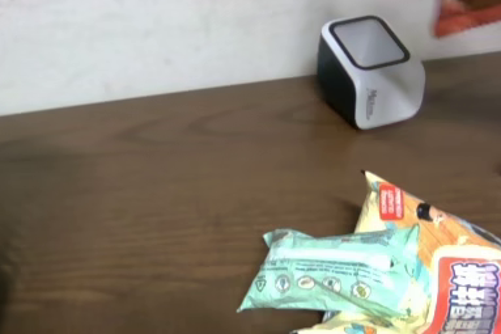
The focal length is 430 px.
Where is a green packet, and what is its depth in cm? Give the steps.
Position in the image: (349, 273)
Endpoints: (254, 280), (416, 274)
Apparent span = √((416 − 254)² + (280 − 274)²) = 162 px
True span ≈ 10.8 cm
Distance = focal length × true span / apparent span = 430 × 10.8 / 162 = 28.7 cm
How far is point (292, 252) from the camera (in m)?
0.306
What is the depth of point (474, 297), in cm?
26.0
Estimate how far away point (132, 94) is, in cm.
59.8
